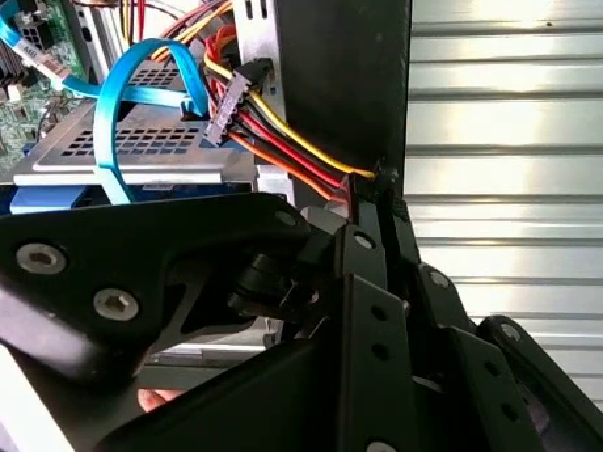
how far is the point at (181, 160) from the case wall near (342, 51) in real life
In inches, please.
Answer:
approx 3.9 in
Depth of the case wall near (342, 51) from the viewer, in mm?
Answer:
It's roughly 144 mm from the lens.
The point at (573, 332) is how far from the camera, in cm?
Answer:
Roughly 44.3 cm.
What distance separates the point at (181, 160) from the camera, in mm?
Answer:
Around 220 mm.
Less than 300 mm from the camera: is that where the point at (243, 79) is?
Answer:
yes
